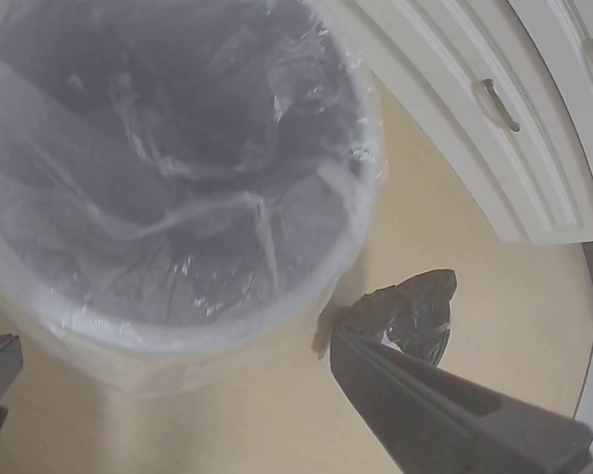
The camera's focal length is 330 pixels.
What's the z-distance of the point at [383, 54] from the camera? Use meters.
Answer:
roughly 0.535 meters
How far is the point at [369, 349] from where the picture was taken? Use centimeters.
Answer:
roughly 9.9 centimeters
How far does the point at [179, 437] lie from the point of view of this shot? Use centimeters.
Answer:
roughly 37.0 centimeters
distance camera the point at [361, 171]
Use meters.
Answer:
roughly 0.199 meters
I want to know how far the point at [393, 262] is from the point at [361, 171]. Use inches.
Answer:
roughly 16.1 inches
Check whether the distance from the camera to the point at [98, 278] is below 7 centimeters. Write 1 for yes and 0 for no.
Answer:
0
